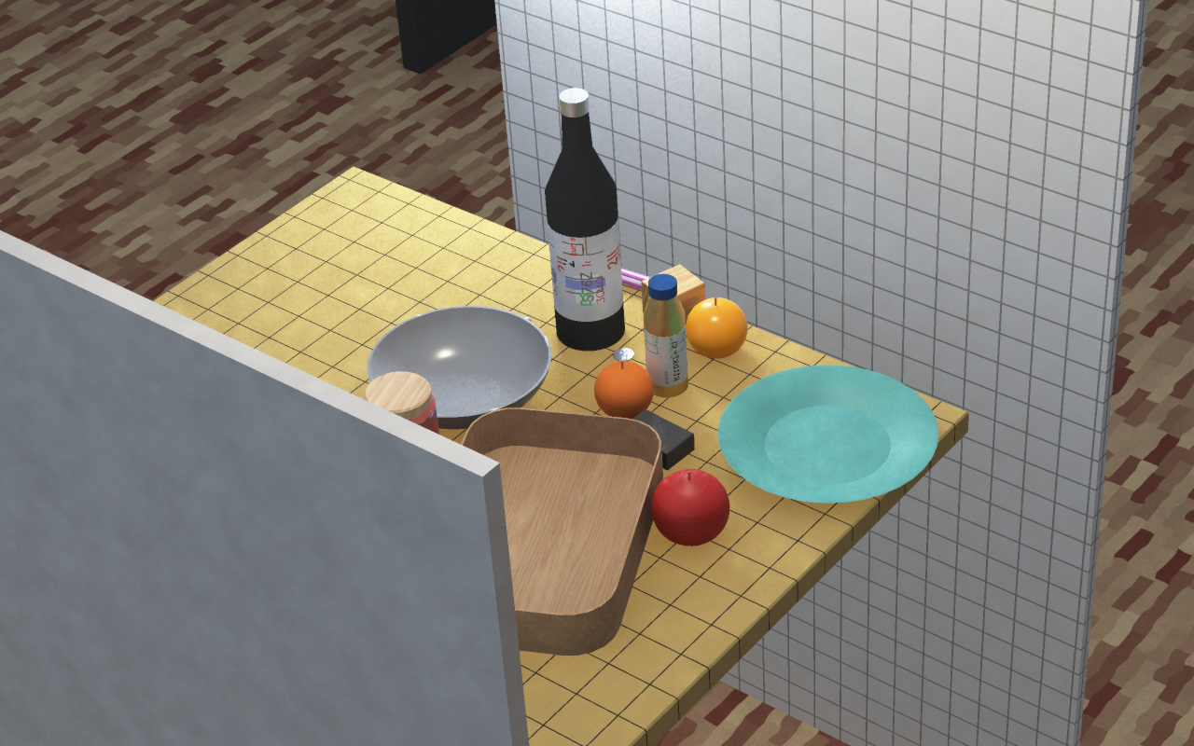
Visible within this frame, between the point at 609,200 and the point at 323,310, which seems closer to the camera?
the point at 609,200

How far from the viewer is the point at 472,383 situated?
2.605 metres

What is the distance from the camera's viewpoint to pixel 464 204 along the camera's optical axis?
4.627 meters

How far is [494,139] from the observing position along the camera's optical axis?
4809 millimetres

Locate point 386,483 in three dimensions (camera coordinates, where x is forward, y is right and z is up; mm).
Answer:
(1897, -165, -87)

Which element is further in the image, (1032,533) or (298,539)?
(1032,533)

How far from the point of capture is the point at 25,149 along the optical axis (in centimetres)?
487.9

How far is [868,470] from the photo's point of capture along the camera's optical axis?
2.453m

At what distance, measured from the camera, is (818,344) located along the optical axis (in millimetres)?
3061

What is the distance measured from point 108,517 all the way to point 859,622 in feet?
4.457

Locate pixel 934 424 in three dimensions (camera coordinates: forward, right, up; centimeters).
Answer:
(247.9, 34.5, -5.3)

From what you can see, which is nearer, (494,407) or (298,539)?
(298,539)

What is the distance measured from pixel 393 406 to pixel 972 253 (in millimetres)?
790

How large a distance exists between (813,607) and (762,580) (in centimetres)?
102.2

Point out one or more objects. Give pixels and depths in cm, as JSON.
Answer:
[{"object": "bin", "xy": [571, 518], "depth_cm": 242.1}, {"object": "bowl", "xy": [467, 359], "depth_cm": 263.5}]

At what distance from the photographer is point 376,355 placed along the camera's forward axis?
8.487 feet

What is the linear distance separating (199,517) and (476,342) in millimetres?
590

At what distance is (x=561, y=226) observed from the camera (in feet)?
8.383
